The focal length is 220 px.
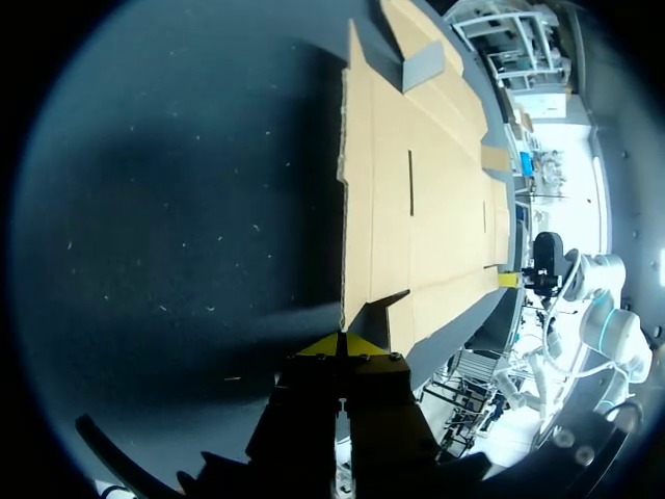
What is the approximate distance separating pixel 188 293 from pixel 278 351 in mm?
43

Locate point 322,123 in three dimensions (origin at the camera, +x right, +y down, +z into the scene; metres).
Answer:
(-0.009, -0.060, 0.084)

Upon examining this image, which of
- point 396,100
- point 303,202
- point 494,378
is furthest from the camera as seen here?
point 494,378

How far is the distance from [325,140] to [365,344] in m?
0.092

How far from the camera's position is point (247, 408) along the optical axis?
7.2 cm

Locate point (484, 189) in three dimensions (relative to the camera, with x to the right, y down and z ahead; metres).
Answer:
(0.202, -0.095, 0.251)

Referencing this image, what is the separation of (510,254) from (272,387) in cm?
66.1

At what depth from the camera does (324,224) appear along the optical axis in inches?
3.56

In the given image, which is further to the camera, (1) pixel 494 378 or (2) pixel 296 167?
(1) pixel 494 378

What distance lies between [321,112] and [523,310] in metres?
4.309

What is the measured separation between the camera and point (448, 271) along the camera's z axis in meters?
0.172

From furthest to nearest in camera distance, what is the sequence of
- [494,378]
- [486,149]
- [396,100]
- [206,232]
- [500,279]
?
[494,378]
[500,279]
[486,149]
[396,100]
[206,232]

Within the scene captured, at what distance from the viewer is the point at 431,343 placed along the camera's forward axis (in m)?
0.171

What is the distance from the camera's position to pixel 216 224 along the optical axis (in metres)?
0.063

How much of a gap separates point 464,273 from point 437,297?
0.071m

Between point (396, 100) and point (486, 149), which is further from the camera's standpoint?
point (486, 149)

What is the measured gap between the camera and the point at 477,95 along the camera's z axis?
11.21 inches

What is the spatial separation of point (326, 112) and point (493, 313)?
129.8 cm

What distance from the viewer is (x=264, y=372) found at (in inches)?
3.03

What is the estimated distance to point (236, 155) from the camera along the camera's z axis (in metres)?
0.064

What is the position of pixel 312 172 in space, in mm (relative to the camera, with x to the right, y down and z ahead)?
(-12, -35, 84)

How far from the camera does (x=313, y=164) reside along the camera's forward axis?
3.31 inches

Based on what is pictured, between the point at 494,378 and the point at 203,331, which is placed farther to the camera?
the point at 494,378
